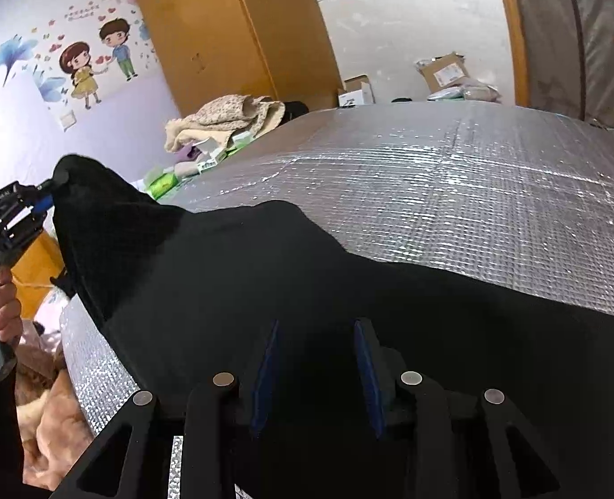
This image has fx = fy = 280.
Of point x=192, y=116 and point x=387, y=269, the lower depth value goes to point x=387, y=269.
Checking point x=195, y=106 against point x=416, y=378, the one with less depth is point x=416, y=378.
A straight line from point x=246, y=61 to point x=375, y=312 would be 121.6 cm long.
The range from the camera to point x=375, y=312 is 15.3 cm.
